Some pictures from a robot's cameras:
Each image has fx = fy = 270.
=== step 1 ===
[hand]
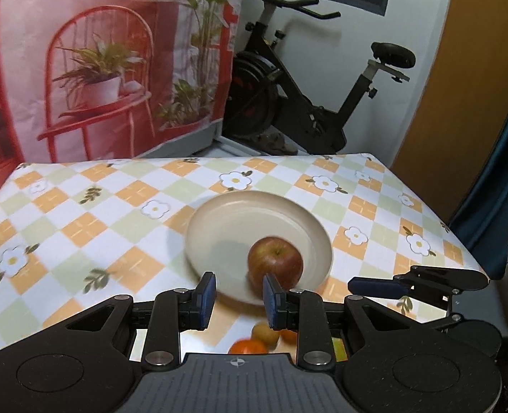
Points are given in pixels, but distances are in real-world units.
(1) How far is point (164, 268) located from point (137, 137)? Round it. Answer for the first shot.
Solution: approximately 79cm
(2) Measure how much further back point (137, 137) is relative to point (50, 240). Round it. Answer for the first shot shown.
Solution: approximately 64cm
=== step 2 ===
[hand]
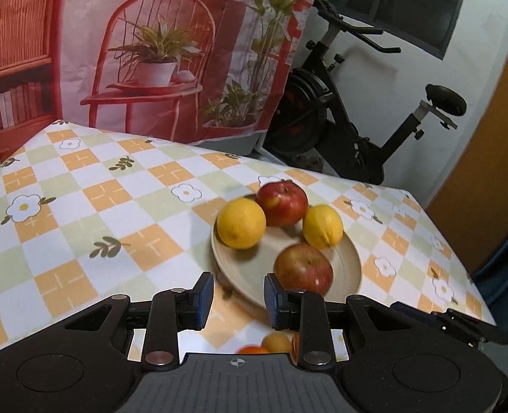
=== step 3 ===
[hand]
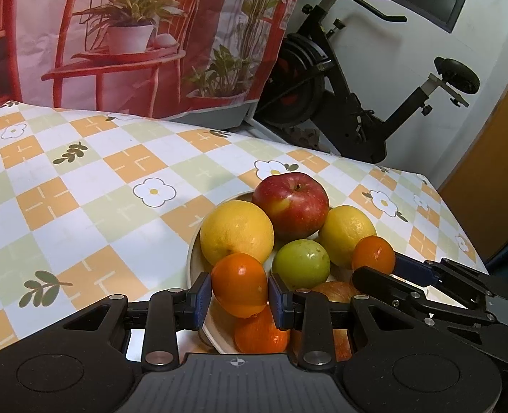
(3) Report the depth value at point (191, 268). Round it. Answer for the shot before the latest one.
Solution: approximately 28cm
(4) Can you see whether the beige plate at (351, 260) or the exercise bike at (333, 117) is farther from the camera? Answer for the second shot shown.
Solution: the exercise bike
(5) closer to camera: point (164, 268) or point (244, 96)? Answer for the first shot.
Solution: point (164, 268)
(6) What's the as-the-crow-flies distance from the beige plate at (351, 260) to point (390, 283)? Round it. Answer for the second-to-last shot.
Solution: approximately 8cm
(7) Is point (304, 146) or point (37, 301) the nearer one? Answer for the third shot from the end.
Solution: point (37, 301)
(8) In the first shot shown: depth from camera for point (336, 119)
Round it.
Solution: approximately 119cm
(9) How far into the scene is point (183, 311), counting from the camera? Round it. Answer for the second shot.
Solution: approximately 10cm
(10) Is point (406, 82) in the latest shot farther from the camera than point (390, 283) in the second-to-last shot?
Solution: yes
